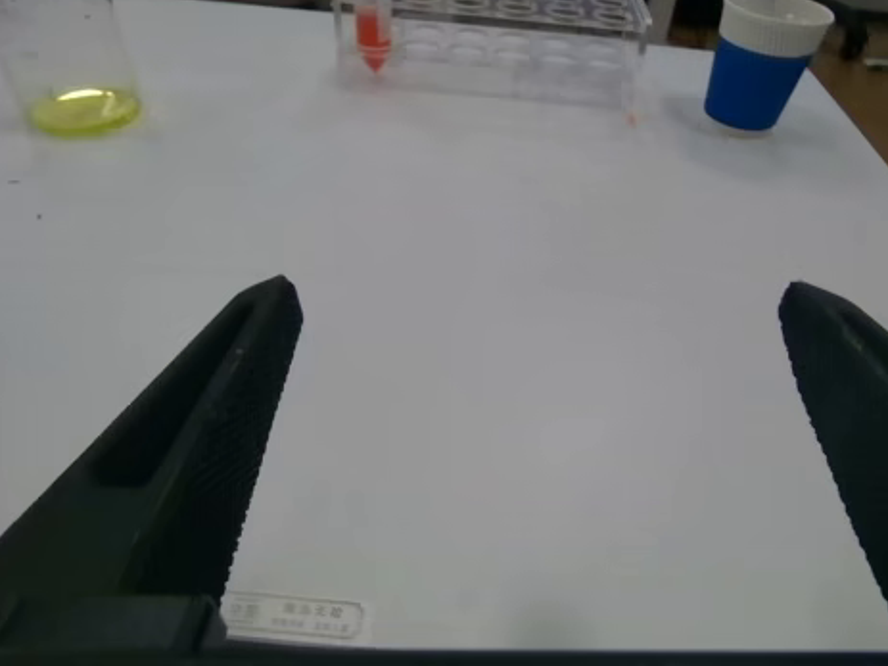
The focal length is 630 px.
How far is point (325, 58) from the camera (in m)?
0.54
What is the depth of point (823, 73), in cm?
259.7
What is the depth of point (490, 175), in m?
0.43
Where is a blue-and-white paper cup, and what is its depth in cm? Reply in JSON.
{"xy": [773, 23], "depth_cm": 42.8}
